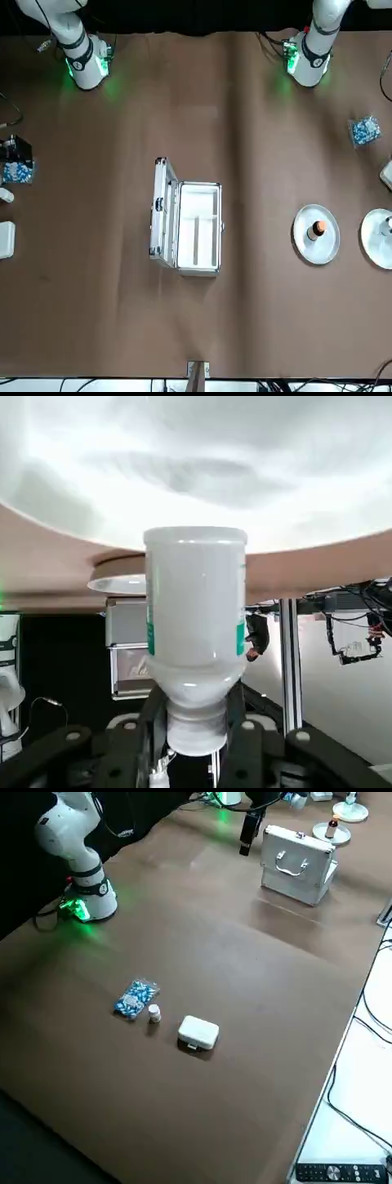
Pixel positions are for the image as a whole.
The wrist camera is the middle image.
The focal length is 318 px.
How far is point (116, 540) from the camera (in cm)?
18.3
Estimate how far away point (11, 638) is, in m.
1.231
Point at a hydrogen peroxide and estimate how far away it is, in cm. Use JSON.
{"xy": [195, 624], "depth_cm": 12.4}
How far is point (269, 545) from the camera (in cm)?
20.9
